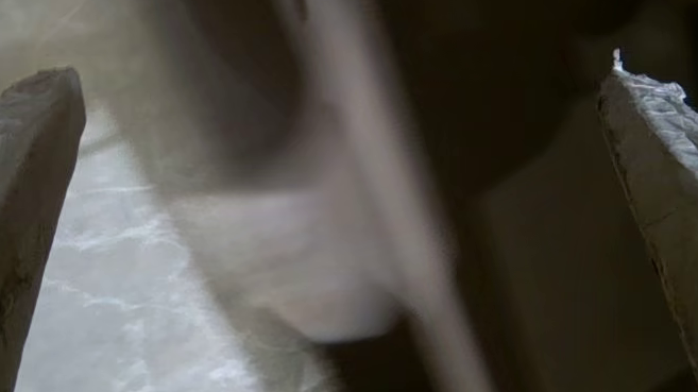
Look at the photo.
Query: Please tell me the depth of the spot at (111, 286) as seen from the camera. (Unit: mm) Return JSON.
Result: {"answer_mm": 536}
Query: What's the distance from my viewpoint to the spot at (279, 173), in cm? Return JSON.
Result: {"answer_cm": 55.2}
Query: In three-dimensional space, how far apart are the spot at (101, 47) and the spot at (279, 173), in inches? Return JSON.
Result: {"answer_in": 6.8}
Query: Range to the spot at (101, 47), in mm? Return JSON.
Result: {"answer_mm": 459}
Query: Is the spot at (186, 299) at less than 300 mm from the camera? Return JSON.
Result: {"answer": false}
